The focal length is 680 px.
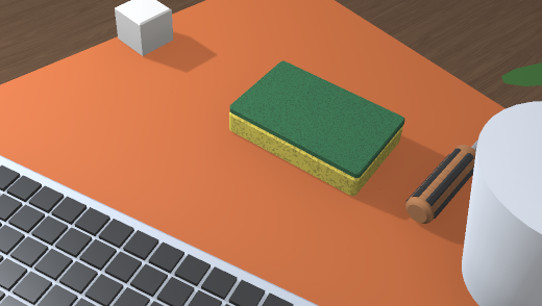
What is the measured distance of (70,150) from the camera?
1.653 feet

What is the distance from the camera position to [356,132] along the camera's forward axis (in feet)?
1.631

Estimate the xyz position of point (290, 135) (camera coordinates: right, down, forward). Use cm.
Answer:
(1.4, -1.3, 49.1)

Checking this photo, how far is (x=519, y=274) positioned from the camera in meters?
0.376

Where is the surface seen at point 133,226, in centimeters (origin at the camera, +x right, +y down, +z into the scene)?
(-8.9, 4.8, 44.1)

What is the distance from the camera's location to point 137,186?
48.3cm

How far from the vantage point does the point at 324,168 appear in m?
0.485

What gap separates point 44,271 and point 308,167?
0.195 meters

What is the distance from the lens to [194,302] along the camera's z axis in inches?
15.82

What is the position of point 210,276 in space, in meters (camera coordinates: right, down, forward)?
(-0.037, 0.075, 0.415)

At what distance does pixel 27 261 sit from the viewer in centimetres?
41.4

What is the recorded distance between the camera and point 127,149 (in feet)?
1.667

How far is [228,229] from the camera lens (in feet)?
1.514
